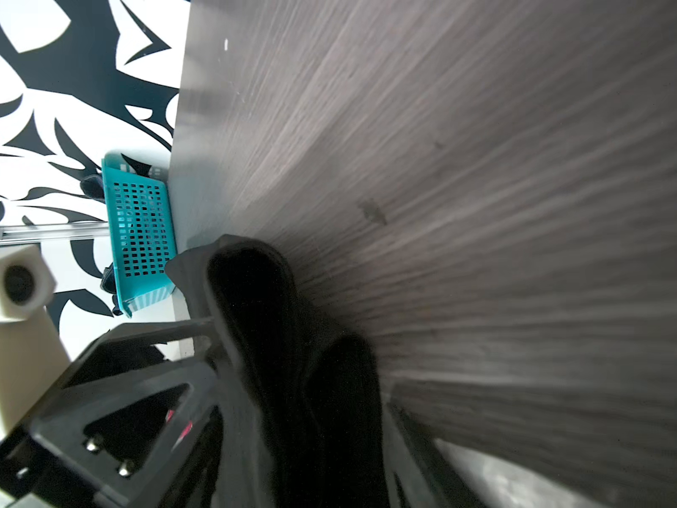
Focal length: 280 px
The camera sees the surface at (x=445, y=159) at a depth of 0.07 m.
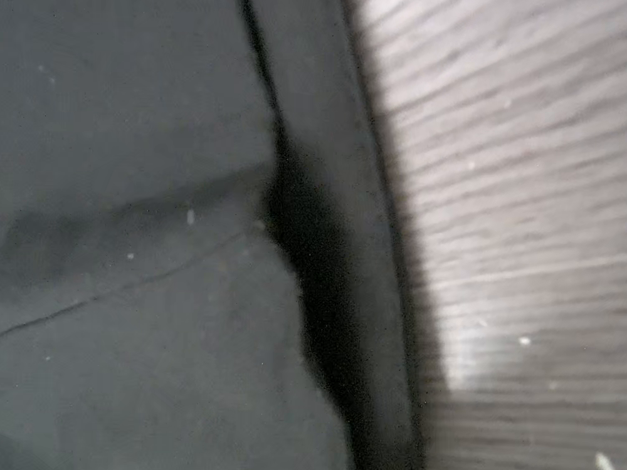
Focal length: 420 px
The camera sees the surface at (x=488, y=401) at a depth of 0.07 m.
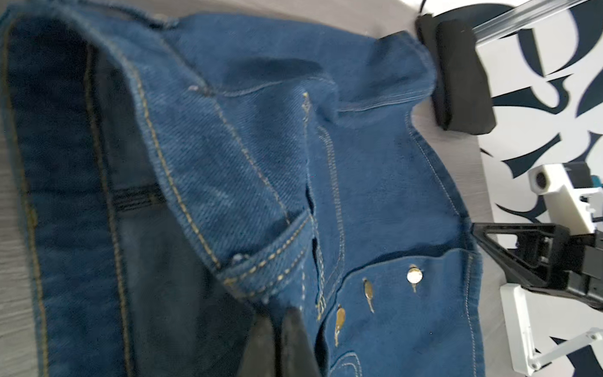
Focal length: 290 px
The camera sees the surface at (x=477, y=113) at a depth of 0.56 m.
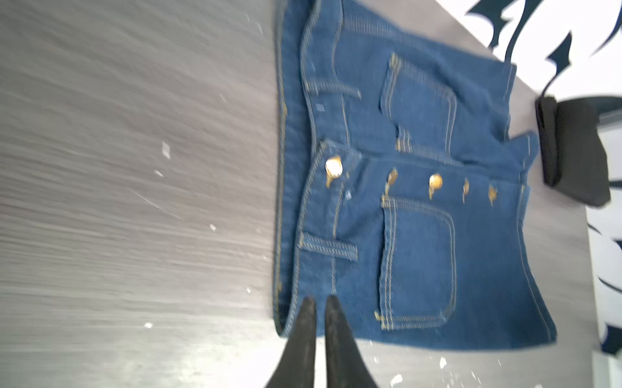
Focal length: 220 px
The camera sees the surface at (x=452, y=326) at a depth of 0.28 m.
